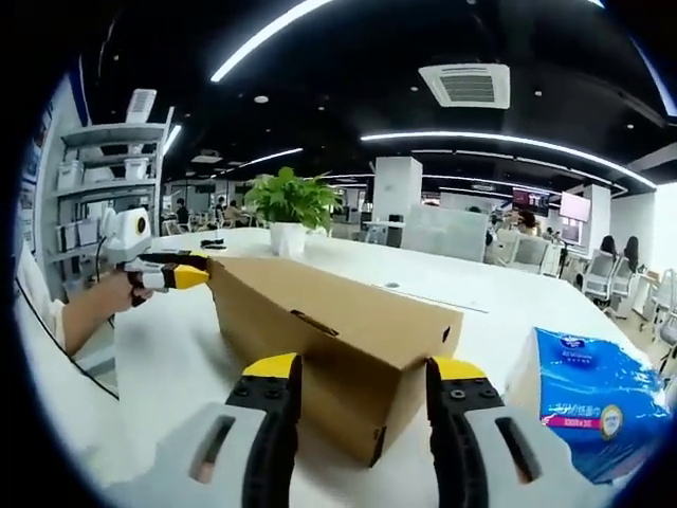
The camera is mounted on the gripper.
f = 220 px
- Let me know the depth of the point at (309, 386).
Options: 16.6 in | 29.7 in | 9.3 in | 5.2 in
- 5.2 in
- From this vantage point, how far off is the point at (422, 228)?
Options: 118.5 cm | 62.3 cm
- 118.5 cm
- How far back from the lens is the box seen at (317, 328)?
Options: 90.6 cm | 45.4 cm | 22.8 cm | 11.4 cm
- 11.4 cm
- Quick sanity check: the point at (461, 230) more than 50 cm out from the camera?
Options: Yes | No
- Yes
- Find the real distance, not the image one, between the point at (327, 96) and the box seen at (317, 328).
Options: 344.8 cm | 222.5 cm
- 344.8 cm
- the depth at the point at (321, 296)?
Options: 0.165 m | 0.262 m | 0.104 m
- 0.165 m
